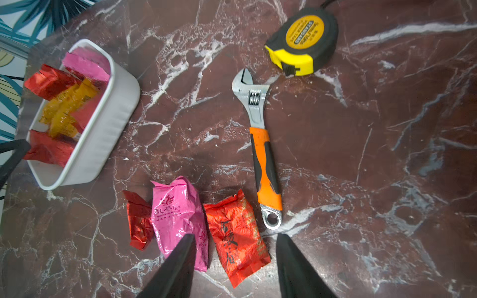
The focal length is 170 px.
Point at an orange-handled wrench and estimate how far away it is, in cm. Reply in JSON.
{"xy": [250, 93], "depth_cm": 23.4}
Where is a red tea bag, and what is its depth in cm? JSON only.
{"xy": [242, 251], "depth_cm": 19.1}
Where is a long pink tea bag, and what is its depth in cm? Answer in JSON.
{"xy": [178, 216], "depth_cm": 21.0}
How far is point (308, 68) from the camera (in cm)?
20.0
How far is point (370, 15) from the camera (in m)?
0.204
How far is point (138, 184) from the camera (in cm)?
29.8
